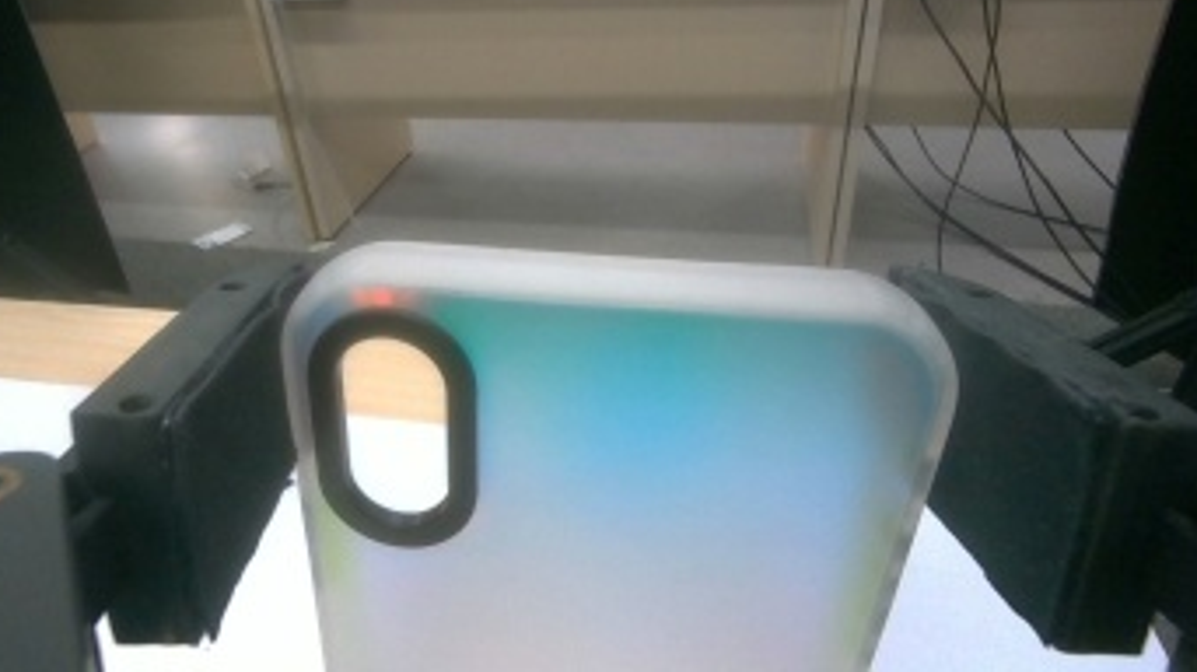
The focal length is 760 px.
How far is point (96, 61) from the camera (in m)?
1.76
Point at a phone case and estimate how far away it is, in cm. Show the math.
Location: (698, 407)
Edge pixels: (299, 458), (936, 458)
Size in pixels = 936 - 299 = 637 px
True size: about 6.3 cm
Depth = focal length * true size / size in pixels = 760 * 6.3 / 637 = 7.5 cm
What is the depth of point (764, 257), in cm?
167.8
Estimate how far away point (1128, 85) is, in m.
1.27
